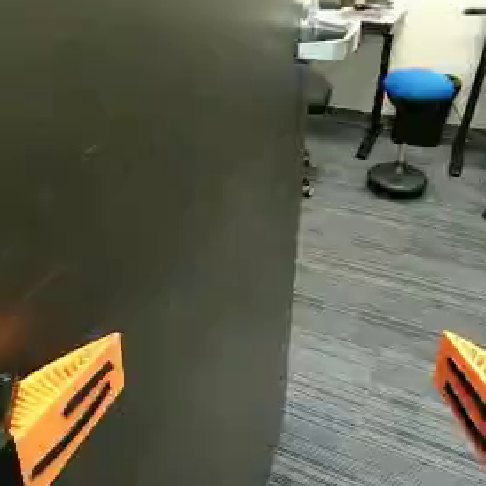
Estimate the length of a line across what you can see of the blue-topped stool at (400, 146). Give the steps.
True size ≈ 61.0 cm
Edges: (384, 194), (427, 70)
Size in the image = √((427 − 384)² + (194 − 70)²) = 131 px
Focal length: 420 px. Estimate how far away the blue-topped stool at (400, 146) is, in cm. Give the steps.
Depth = focal length × true size ÷ size in the image = 420 × 61.0 ÷ 131 = 195.6 cm
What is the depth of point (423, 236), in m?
1.950
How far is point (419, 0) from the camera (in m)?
2.579
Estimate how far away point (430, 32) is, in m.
2.652
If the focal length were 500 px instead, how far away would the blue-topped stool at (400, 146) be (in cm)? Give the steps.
Depth = focal length × true size ÷ size in the image = 500 × 61.0 ÷ 131 = 232.8 cm
